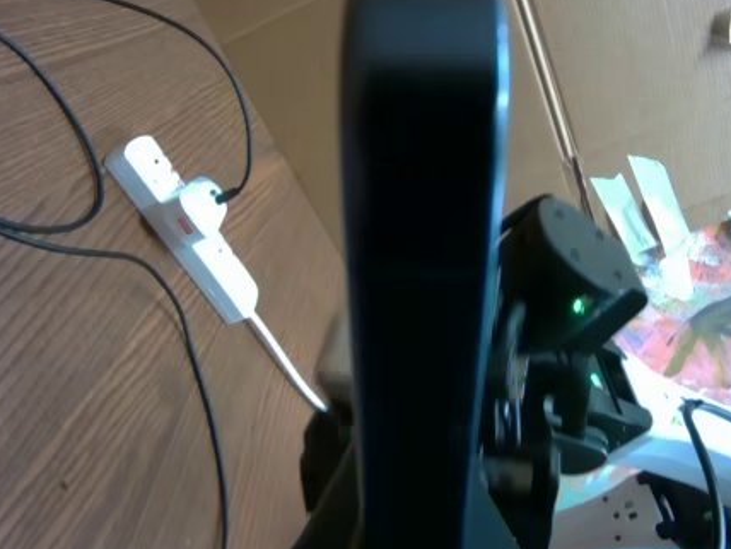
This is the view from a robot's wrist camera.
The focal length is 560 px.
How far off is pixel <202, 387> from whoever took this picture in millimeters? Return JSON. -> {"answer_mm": 536}
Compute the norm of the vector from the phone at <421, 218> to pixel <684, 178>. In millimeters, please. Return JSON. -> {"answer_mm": 1021}
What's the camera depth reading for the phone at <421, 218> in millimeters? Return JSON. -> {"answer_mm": 46}
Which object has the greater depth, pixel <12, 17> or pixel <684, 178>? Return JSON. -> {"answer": "pixel <684, 178>"}
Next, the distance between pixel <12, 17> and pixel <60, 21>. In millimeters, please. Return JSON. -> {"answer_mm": 60}
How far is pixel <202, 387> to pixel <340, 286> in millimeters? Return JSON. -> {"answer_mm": 443}
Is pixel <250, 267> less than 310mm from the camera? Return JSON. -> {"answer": false}
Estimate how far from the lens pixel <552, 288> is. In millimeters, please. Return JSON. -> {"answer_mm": 232}
